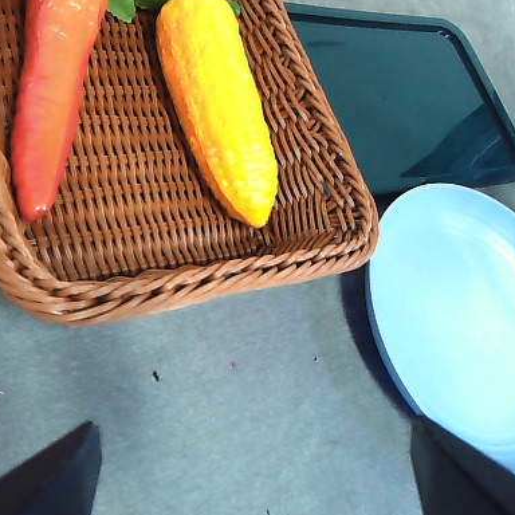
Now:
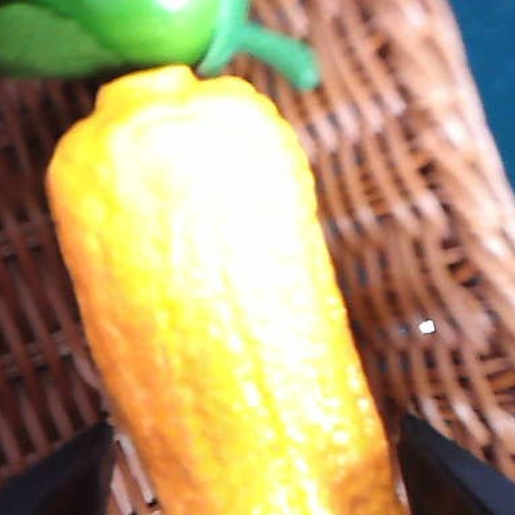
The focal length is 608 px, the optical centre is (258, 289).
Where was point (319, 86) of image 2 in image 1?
[246, 14]
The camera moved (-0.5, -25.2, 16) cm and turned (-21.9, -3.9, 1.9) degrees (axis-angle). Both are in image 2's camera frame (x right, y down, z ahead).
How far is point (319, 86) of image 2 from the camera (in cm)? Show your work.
In image 1: (246, 14)
Lens distortion: small
Without the rotation = (246, 14) rotated by (21.9, 3.9, -1.9) degrees = (274, -346)
Disparity in y = -346 - 86 = -432 px
Pixels from centre = -346 - 289 = -635 px
Depth = (focal length × move down - pixels from centre × move ahead) / disparity = (608 × (-25.2) - (-635) × 16) / (-432) = (-15321.6 - (-10160)) / (-432) = -5161.6 / (-432) = 11.9 cm
